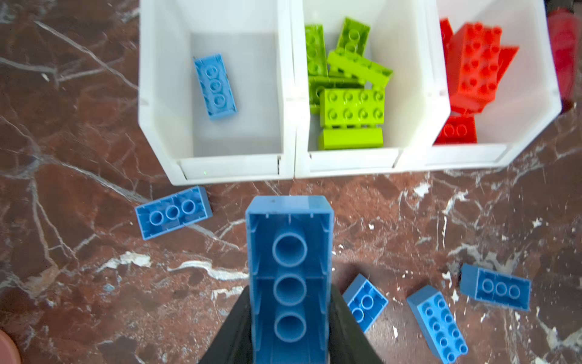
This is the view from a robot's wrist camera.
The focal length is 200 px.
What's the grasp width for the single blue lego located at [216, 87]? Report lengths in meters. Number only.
0.032

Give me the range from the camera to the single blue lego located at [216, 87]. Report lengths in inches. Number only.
9.1

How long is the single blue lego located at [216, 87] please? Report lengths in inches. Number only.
2.7

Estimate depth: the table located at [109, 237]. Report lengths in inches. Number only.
8.6

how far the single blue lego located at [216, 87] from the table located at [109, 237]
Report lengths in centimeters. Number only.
19.1

